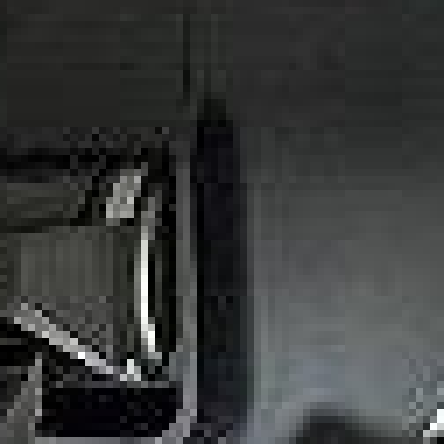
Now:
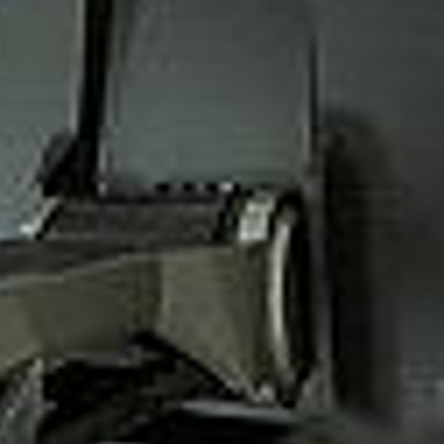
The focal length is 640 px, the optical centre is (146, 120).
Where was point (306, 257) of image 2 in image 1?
[173, 234]
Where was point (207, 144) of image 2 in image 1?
[83, 116]
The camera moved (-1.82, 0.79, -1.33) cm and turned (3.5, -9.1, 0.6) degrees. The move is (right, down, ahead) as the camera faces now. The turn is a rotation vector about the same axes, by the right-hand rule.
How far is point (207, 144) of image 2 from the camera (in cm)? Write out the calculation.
Same point in image 1: (83, 116)
Lens distortion: small
Corrected for the turn = (83, 116) rotated by (-3.5, 9.1, -0.6) degrees = (185, 155)
Shift in x = 185 - 207 = -22 px
Pixels from centre = 185 - 146 = 39 px
Depth = (focal length × move right - pixels from centre × move ahead) / shift = (640 × (-1.82) - 39 × (-1.33)) / (-22) = (-1164.8 - (-51.87)) / (-22) = -1112.93 / (-22) = 50.6 cm
